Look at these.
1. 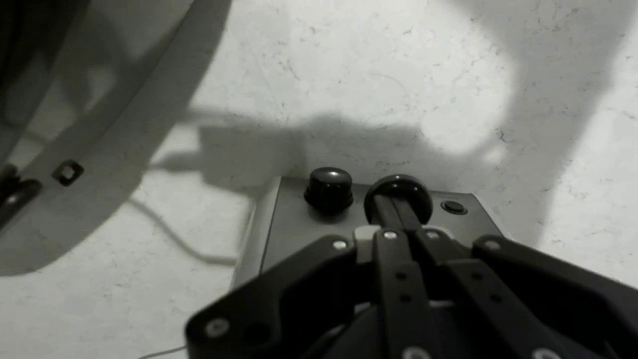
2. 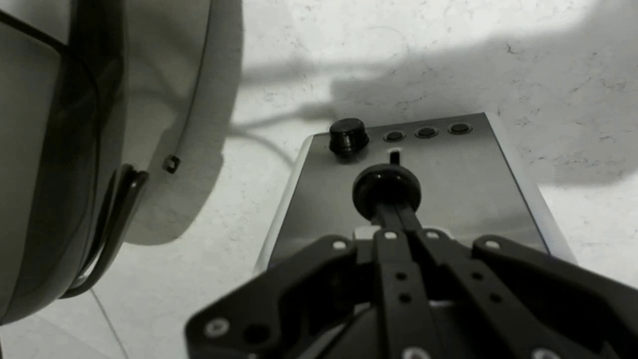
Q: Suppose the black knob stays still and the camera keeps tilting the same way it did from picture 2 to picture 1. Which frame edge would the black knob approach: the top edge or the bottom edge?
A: the bottom edge
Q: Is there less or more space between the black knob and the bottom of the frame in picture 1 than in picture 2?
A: less
